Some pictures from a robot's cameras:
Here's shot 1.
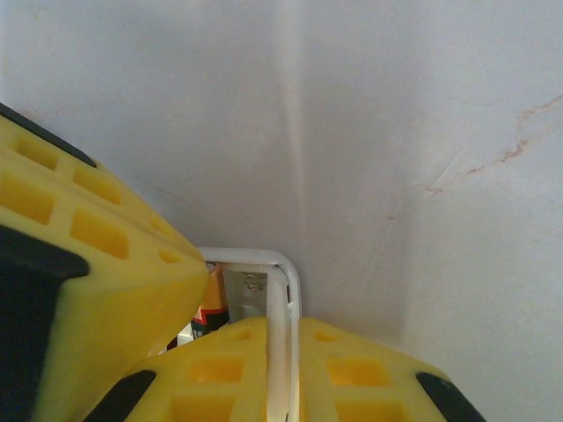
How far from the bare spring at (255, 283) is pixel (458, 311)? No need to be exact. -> about 2 inches
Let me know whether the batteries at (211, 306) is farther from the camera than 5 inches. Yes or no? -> no
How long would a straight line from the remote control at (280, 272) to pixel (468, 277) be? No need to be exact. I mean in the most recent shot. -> about 2 inches
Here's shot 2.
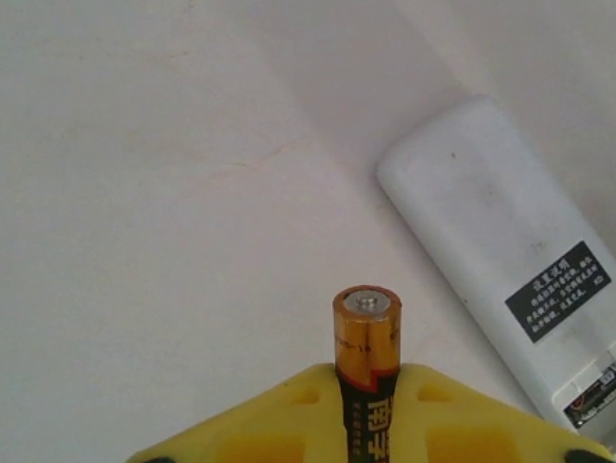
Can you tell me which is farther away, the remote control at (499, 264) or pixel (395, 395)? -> the remote control at (499, 264)
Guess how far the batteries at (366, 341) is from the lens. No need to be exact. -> about 3 inches
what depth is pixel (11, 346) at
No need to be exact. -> about 7 inches
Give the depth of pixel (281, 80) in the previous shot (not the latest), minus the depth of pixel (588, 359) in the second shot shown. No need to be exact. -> -3 inches
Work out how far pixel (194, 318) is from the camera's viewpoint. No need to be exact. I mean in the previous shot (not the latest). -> about 4 inches
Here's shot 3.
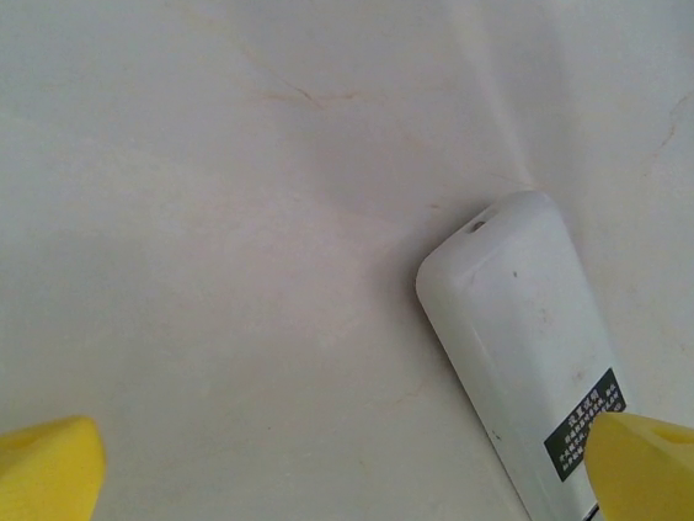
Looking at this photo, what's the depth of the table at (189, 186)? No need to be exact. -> about 5 inches
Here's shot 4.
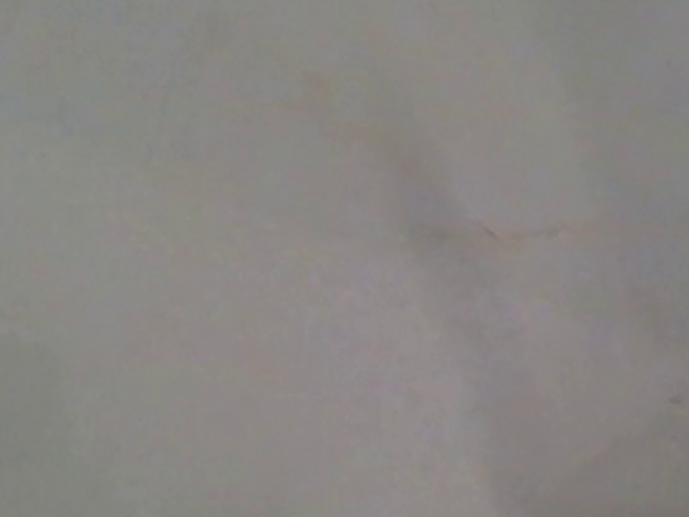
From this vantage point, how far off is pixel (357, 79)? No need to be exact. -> about 7 inches
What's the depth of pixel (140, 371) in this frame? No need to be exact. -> about 6 inches
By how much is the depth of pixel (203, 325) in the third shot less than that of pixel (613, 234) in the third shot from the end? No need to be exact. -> 3 inches
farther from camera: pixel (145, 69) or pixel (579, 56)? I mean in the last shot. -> pixel (579, 56)
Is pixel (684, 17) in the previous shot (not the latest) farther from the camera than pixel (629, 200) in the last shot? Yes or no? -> yes
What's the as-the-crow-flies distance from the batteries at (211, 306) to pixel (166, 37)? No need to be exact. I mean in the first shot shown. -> about 4 inches
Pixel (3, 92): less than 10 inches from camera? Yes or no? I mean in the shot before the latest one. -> yes
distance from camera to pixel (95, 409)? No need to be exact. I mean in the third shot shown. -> about 4 inches
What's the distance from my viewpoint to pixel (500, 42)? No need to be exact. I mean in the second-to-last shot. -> about 7 inches
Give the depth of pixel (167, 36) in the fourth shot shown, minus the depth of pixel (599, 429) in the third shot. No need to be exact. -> 3 inches
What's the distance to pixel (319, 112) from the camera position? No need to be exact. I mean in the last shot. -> about 7 inches
